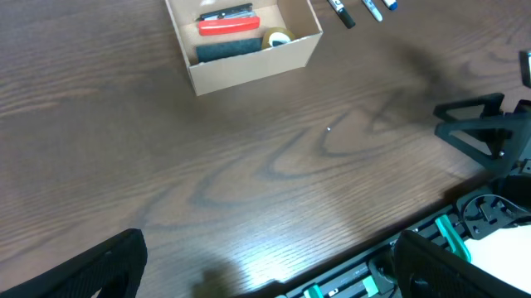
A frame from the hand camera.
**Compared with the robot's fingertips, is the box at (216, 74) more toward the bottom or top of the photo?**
The box at (216, 74) is closer to the top edge than the robot's fingertips.

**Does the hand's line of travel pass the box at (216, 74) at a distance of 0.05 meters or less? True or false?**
false

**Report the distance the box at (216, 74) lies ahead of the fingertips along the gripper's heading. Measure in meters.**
Around 0.317 meters to go.

